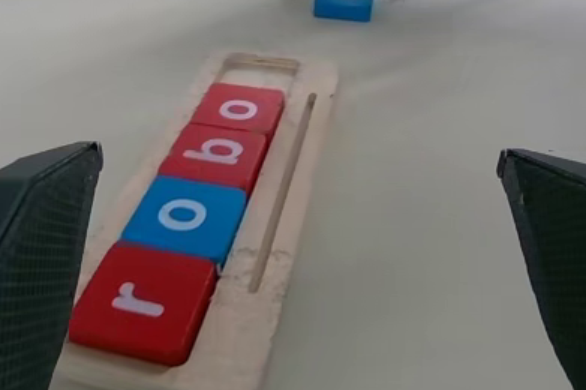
> Judging by the image, how wide do you think the blue square tile near [182, 216] is (millimetres)?
I'd say 33 mm.
> Distance of the red square tile near [143, 306] from the lens (millimetres)?
Looks like 160 mm.
> How far away does the blue square tile near [182, 216] sit from the point where this was shot (millimetres)?
Depth: 189 mm.
